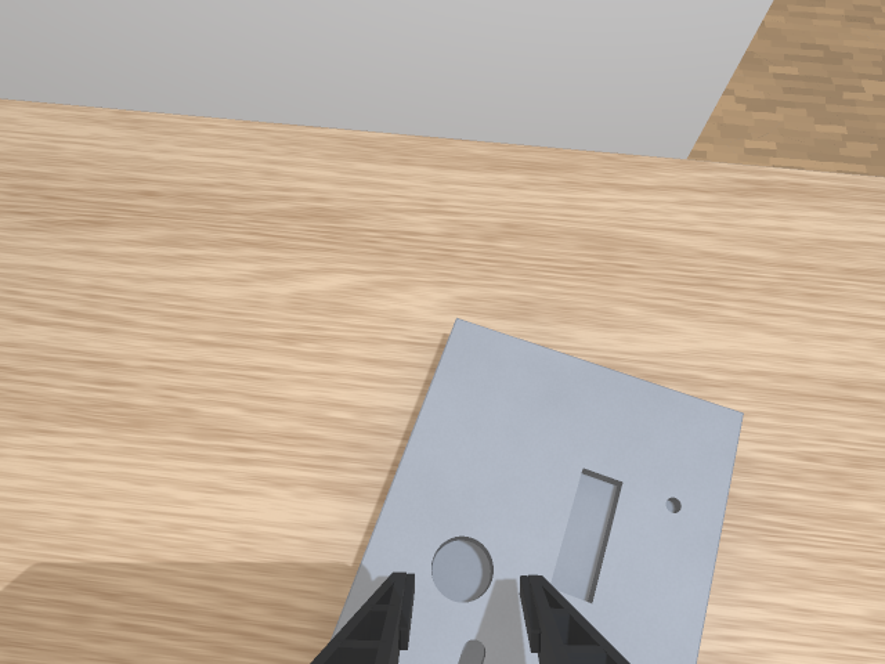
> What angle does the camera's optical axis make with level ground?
67°.
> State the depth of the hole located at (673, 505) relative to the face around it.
0.2 inches.
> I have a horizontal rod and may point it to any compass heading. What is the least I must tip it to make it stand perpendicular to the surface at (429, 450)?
90°.
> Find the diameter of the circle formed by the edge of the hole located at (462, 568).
0.7 inches.
